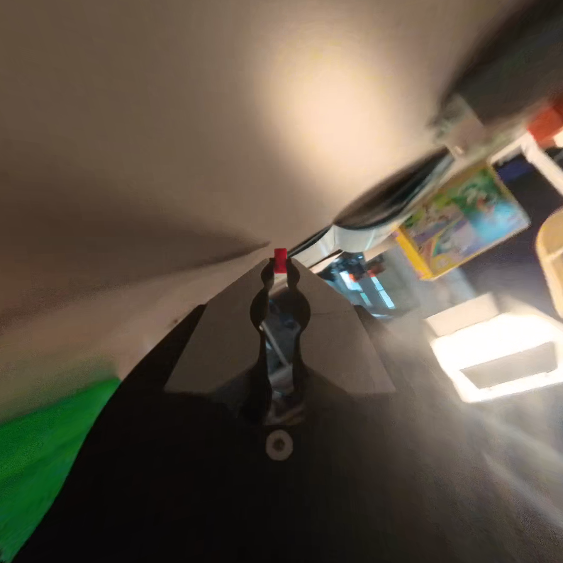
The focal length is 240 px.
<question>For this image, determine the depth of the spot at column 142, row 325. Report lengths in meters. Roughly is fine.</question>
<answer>0.17 m</answer>
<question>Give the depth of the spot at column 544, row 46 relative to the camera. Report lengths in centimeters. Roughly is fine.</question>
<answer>8 cm</answer>
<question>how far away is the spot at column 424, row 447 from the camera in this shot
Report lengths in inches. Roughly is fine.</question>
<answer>2 in</answer>
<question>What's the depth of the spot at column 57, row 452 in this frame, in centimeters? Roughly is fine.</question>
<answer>24 cm</answer>
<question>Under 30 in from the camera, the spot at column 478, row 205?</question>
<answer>yep</answer>
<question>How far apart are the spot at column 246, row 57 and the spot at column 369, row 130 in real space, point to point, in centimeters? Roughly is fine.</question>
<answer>6 cm</answer>
